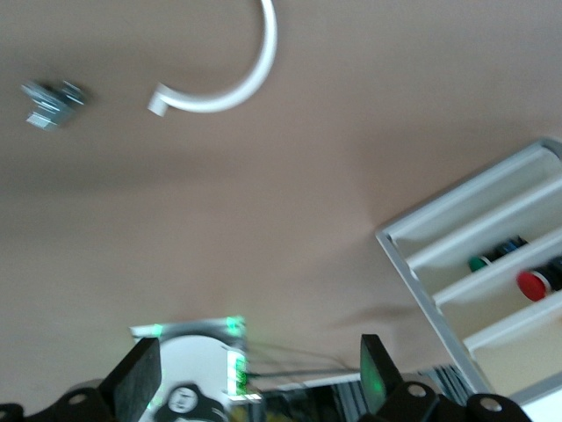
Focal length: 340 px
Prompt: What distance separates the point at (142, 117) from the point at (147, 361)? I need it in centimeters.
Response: Roughly 32.5 cm in a straight line.

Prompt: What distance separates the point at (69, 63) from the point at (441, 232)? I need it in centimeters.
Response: Roughly 51.9 cm in a straight line.

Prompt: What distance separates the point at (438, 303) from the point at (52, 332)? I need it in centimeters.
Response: Roughly 60.2 cm in a straight line.

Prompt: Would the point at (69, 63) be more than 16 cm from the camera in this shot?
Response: Yes

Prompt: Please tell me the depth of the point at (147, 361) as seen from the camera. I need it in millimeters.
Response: 137 mm from the camera.

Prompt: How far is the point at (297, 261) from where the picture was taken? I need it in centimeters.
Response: 55.7 cm.

